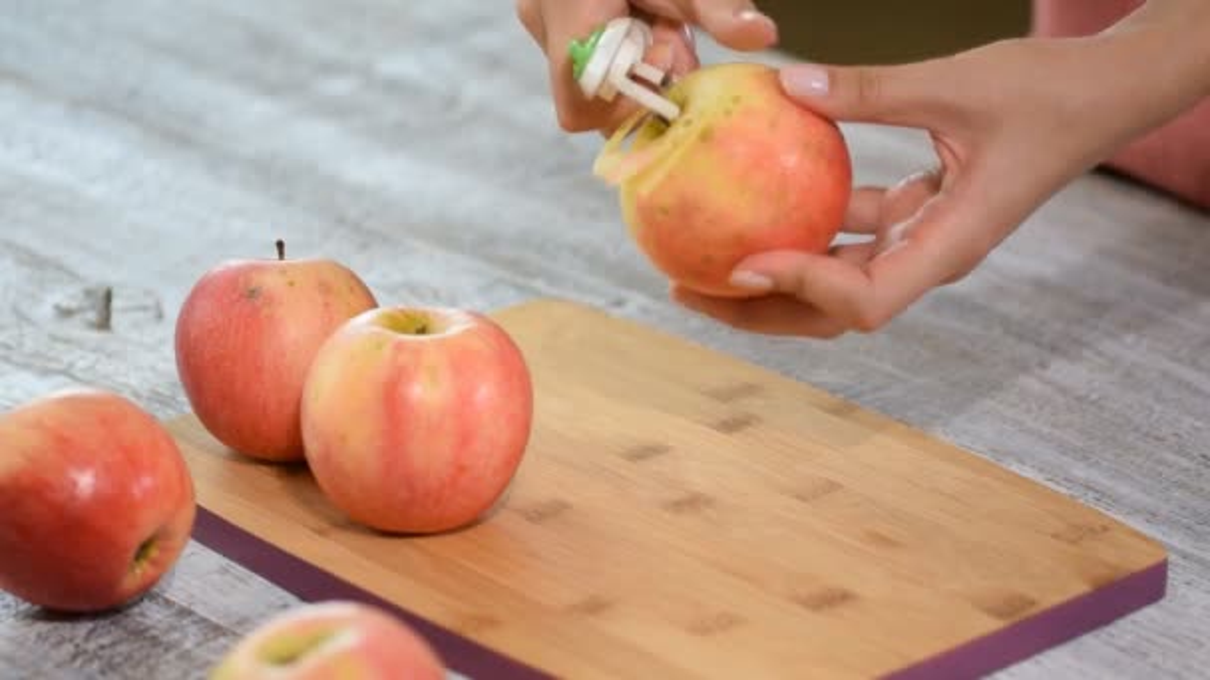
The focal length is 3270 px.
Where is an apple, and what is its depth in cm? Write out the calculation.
Location: (727, 175)
Endpoints: (619, 195), (848, 156)
Size in the image = √((848 − 619)² + (195 − 156)²) = 232 px
Actual size ≈ 7.5 cm
Depth = focal length × actual size ÷ size in the image = 3270 × 7.5 ÷ 232 = 105.7 cm
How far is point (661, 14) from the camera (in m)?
1.159
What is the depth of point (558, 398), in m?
1.174
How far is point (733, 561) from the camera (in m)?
1.050
